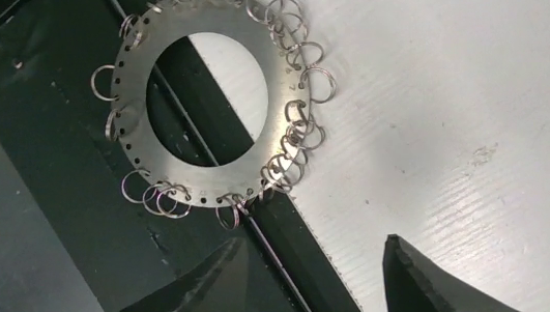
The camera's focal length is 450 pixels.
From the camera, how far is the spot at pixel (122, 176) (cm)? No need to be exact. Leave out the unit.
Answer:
32
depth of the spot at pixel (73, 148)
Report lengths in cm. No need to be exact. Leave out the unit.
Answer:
33
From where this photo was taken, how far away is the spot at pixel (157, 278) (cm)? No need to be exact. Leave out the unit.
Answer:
32
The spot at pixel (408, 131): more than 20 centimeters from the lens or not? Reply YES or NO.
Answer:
YES
